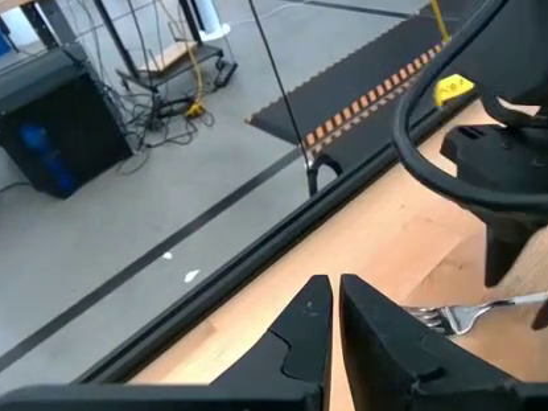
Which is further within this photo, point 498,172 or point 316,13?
point 316,13

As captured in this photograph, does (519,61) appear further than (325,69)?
No

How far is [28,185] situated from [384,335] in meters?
2.655

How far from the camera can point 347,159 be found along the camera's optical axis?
1592mm

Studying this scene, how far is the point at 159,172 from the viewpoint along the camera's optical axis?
2.148 meters

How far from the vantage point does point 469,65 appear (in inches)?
7.24

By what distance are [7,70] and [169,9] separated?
1.569m

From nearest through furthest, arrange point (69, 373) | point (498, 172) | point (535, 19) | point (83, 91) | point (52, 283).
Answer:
point (535, 19), point (498, 172), point (69, 373), point (52, 283), point (83, 91)

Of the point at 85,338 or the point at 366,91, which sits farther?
the point at 366,91

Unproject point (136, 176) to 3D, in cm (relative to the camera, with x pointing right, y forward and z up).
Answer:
(-67.7, 216.5, 14.2)

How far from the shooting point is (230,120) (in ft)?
7.865

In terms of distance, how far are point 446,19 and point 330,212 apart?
282.6cm

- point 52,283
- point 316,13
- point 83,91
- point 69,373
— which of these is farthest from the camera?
point 316,13

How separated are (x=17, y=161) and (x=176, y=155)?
729mm

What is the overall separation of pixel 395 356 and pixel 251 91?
266.0 cm

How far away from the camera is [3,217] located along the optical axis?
7.118 ft

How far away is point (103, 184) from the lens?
2183 millimetres

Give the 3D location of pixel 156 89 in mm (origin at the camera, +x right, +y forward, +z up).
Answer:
(-729, 2735, 723)

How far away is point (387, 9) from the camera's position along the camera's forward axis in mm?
3134

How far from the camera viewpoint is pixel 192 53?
295.9 cm

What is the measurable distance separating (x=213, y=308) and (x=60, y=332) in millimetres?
1374

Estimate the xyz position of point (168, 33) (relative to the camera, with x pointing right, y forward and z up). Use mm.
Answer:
(-773, 3234, 1263)

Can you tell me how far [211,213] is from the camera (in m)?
1.793
